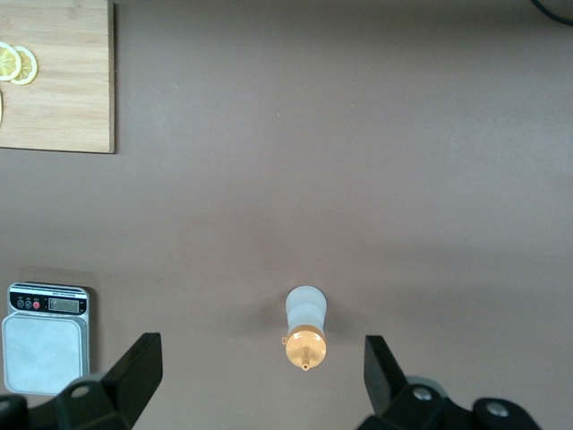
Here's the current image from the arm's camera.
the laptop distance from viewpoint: not in this picture
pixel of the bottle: (305, 334)
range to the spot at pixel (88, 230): 610mm
